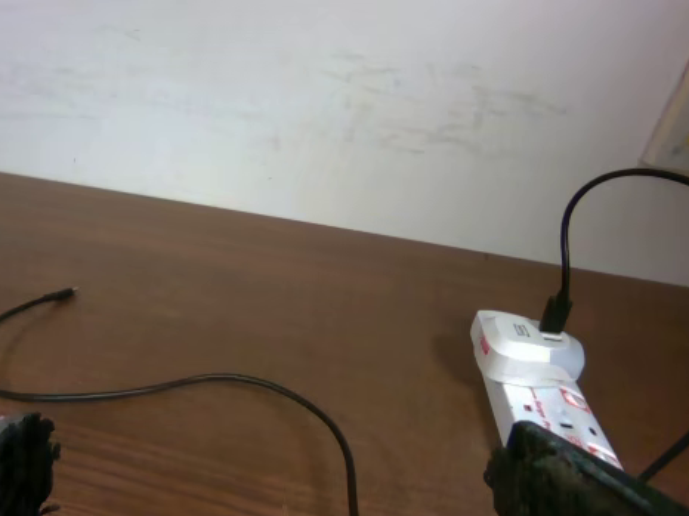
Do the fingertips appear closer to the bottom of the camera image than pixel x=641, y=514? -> no
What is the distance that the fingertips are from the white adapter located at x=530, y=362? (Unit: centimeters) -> 30.3
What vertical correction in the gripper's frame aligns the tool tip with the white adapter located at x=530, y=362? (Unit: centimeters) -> down: 13.2
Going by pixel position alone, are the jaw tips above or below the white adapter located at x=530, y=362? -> below
